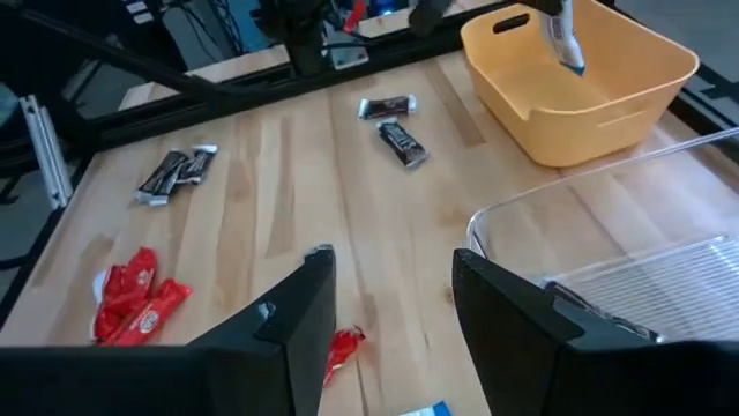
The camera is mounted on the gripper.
**Which way should the end effector shift to line up with the red candy at (348, 339), left or right?**
left

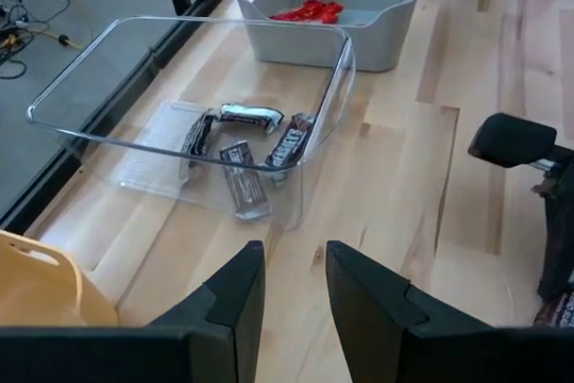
**Which way should the end effector shift to line up with the yellow bin at (0, 281), left or right?**
left

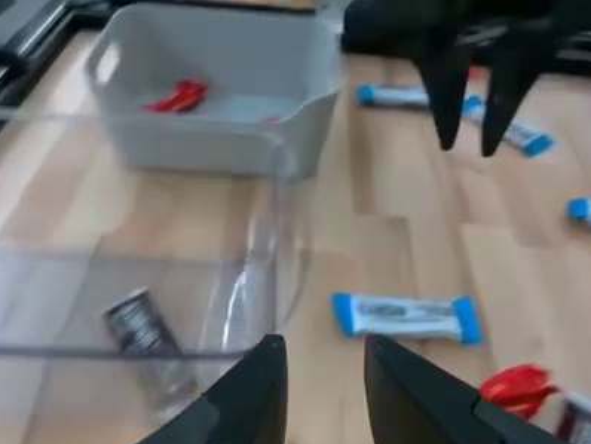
**Which way should the end effector shift to line up with the grey bin at (265, 57), left or right?**
left

